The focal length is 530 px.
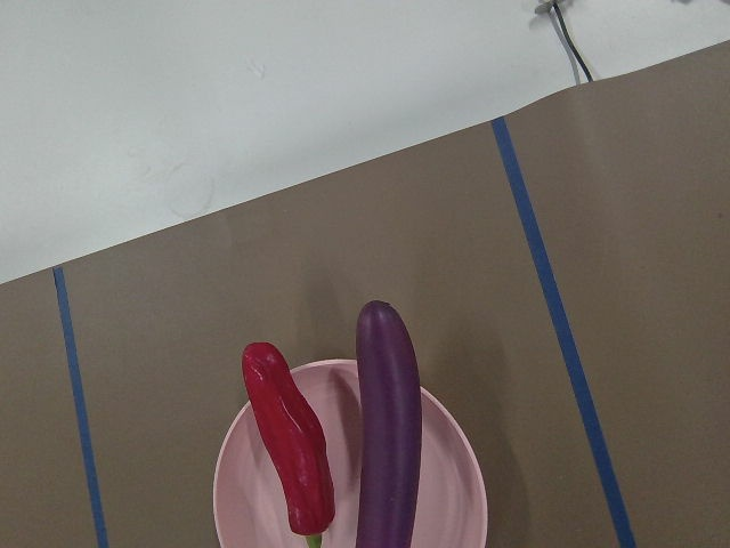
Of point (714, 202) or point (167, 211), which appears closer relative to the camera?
point (714, 202)

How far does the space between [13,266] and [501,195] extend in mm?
555

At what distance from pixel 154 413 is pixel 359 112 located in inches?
13.30

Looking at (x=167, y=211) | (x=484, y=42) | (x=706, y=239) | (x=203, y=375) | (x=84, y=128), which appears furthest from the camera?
(x=84, y=128)

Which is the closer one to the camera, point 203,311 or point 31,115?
point 203,311

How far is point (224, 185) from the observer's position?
0.556m

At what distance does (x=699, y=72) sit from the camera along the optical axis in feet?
1.211

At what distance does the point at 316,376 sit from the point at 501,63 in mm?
334

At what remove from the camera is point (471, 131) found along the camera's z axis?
1.326 feet

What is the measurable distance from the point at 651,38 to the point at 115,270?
516mm

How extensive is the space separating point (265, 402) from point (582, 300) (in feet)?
0.765

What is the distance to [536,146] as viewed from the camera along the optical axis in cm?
39.2

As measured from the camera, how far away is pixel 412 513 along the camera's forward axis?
0.342 meters

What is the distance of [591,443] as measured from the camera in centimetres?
36.5

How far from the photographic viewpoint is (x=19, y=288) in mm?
494

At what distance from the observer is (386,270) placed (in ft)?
1.350

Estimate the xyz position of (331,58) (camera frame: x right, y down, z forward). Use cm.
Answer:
(-3.5, -22.2, 54.2)

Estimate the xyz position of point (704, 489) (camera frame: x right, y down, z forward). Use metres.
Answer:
(0.223, 0.140, 0.346)

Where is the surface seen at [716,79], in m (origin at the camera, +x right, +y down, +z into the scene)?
(0.245, -0.137, 0.366)

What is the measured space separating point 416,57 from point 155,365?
1.234 feet

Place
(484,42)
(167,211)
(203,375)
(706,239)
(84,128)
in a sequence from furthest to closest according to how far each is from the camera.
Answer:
(84,128) → (167,211) → (484,42) → (203,375) → (706,239)

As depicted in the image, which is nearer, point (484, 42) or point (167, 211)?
point (484, 42)

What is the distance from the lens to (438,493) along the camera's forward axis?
15.02 inches
